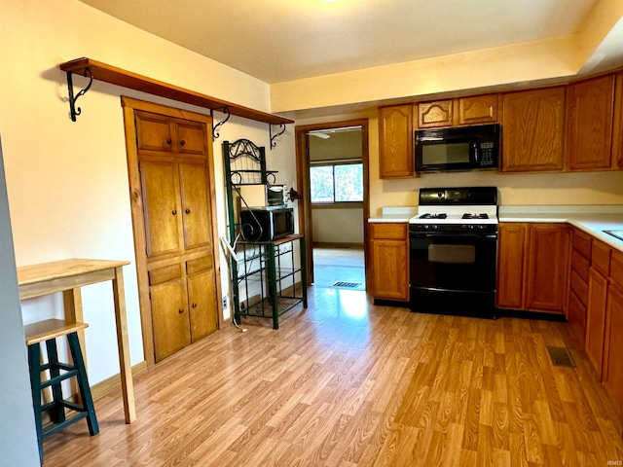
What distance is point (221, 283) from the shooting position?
3627mm

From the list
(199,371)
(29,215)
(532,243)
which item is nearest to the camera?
(29,215)

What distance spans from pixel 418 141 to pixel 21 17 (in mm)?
3187

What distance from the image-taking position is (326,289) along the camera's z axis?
4.97 metres

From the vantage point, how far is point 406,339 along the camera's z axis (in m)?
3.24

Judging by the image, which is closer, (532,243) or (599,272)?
(599,272)

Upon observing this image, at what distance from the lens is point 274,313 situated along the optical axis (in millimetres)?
3578

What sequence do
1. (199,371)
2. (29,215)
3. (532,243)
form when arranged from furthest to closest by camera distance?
(532,243) → (199,371) → (29,215)

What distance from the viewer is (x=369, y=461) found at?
1809 mm

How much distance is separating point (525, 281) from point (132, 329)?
10.8 ft

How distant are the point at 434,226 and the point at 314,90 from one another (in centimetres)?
182

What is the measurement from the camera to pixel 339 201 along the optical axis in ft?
27.5

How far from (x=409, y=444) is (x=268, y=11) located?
263 centimetres

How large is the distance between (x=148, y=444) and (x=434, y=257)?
2.81 meters

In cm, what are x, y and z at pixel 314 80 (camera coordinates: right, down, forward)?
(3, -157, 402)

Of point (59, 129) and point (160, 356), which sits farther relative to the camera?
point (160, 356)

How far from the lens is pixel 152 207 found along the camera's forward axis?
2.88 metres

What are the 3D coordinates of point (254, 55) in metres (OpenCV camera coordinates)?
(-0.48, -1.51, 3.34)

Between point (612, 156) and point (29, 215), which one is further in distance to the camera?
point (612, 156)

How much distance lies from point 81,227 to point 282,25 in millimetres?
1880

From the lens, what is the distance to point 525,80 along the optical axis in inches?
130

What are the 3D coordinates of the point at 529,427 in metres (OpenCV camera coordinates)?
(1.11, 0.99, 2.00)

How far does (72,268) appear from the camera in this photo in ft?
6.33
